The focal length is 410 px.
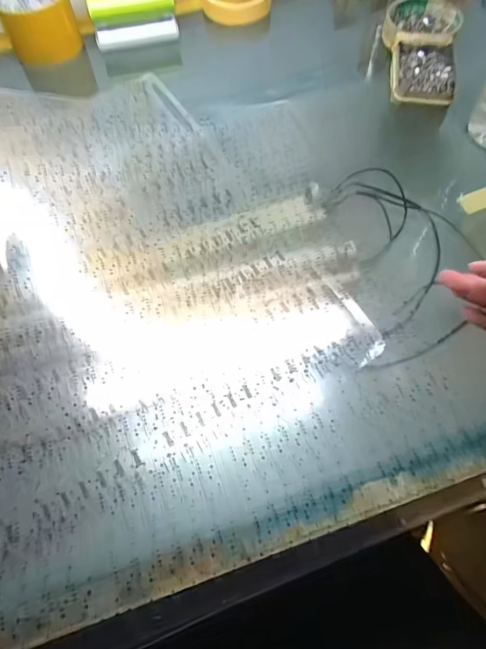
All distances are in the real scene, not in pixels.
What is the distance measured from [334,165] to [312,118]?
0.281 ft

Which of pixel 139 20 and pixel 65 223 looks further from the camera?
pixel 139 20

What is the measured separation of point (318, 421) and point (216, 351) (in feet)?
0.295

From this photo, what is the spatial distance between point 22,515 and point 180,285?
0.194 meters

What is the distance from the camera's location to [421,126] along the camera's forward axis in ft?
2.245

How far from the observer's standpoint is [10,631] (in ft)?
0.710

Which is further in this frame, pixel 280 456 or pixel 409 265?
pixel 409 265

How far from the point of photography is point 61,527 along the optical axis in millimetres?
246

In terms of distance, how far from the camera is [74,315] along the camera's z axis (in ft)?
1.004

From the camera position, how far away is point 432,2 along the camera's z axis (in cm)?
50.4

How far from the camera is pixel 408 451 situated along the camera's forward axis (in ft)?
0.900

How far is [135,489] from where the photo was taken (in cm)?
26.0

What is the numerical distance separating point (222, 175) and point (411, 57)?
0.895ft

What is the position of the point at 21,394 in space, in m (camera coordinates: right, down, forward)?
(-0.152, 0.048, 0.275)

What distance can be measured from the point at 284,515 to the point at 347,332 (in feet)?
0.459

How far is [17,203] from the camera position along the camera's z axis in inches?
12.29

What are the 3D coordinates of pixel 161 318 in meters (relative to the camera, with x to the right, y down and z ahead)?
(-0.064, -0.005, 0.318)

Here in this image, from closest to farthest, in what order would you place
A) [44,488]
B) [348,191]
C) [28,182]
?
[44,488], [28,182], [348,191]

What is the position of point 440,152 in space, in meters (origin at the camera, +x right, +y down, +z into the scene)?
(0.319, -0.278, 0.677)

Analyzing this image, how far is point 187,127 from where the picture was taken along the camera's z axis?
409 mm

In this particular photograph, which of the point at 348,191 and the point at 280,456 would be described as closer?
the point at 280,456

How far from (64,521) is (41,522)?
0.014m

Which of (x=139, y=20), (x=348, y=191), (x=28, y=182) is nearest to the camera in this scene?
(x=28, y=182)
